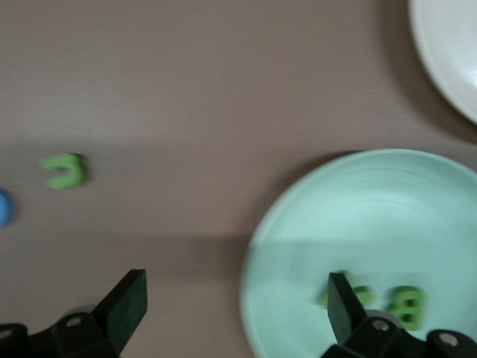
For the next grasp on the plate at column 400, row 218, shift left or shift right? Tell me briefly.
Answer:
It's right for the plate at column 400, row 218.
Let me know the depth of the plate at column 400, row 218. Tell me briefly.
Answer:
Its depth is about 22.3 centimetres.
